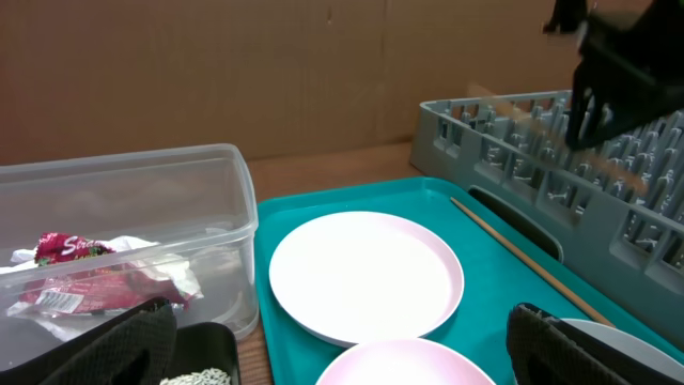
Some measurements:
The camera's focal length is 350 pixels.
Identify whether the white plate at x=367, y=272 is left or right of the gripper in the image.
right

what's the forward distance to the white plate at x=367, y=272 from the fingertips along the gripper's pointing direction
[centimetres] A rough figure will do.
22 centimetres

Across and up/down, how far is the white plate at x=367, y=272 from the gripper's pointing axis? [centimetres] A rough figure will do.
right: 3 centimetres and down: 16 centimetres

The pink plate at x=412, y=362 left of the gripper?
nope

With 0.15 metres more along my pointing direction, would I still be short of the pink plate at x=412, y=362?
nope

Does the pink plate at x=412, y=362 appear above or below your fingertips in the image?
below

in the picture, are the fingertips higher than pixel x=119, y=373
yep

